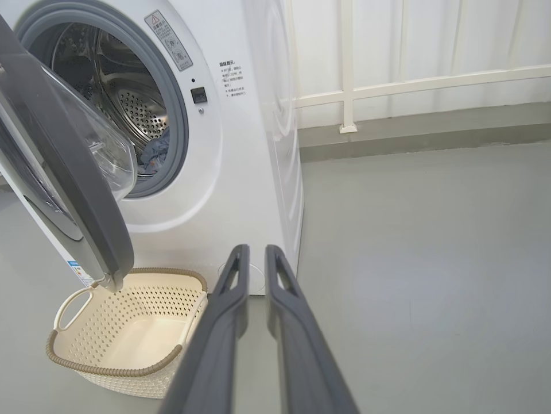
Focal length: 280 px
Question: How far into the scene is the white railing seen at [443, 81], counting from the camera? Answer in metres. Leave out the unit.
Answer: 1.101

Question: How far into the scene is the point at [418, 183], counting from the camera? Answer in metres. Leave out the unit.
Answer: 0.966

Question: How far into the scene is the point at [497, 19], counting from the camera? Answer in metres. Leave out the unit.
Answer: 1.001

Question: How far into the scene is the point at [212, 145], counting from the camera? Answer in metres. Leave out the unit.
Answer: 0.450

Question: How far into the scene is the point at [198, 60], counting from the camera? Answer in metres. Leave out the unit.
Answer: 0.379

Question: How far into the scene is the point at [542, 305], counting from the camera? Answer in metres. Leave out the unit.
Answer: 0.538

